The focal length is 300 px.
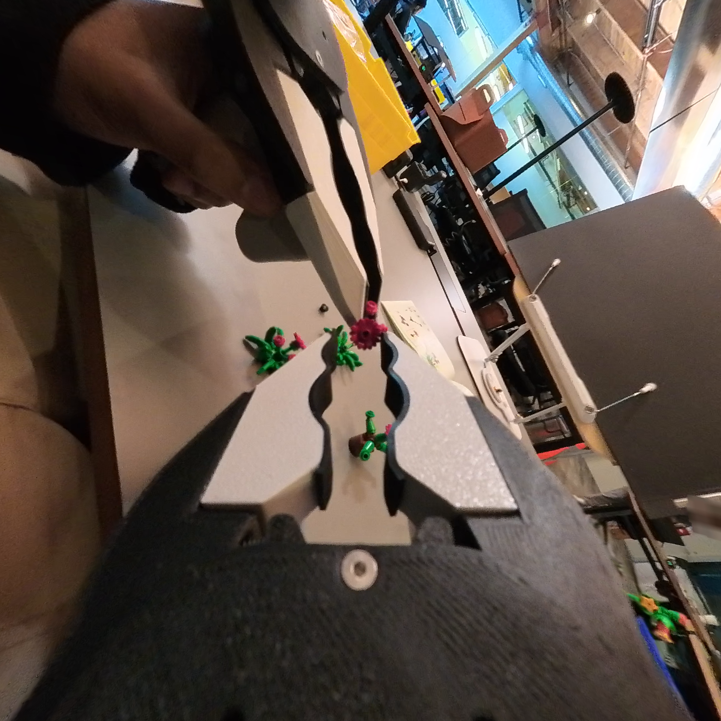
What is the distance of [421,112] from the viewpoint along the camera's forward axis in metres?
2.355

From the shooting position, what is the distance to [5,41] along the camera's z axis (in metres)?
0.108

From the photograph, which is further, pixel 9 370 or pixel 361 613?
pixel 9 370

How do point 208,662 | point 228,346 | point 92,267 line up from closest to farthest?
point 208,662
point 92,267
point 228,346

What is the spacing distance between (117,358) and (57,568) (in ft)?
0.265

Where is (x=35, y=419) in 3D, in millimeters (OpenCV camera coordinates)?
(-129, 24, 120)

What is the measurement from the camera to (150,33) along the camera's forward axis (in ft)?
0.380

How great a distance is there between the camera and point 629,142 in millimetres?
4884

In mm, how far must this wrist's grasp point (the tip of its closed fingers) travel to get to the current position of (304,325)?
108

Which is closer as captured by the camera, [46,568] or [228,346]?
[46,568]

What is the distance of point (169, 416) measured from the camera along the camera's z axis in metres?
0.145

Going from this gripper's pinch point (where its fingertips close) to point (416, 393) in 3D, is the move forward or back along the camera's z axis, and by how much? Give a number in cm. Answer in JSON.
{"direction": "back", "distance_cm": 5.8}

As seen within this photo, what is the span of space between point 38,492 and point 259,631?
0.402 ft

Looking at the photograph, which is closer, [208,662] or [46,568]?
[208,662]

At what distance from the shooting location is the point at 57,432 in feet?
0.408

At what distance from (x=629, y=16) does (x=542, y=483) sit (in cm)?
711.6

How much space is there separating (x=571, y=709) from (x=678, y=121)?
17.734 ft

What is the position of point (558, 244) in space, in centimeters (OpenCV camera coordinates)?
(34.6, -20.2, 52.7)

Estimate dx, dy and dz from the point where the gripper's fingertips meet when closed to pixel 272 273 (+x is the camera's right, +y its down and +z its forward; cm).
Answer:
(-7.1, -5.6, 9.2)

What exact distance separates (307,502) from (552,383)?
1917 mm

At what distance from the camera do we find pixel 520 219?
7.929ft

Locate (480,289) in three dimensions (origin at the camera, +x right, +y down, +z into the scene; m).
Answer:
(1.461, -0.862, 3.683)

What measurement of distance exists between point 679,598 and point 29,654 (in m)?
4.753

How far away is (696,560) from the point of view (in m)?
3.949

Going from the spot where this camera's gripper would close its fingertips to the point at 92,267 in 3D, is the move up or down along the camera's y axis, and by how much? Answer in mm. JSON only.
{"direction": "up", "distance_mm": 31}

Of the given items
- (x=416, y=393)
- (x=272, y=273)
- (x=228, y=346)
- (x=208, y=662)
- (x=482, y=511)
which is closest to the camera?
(x=208, y=662)

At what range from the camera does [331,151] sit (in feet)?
0.473
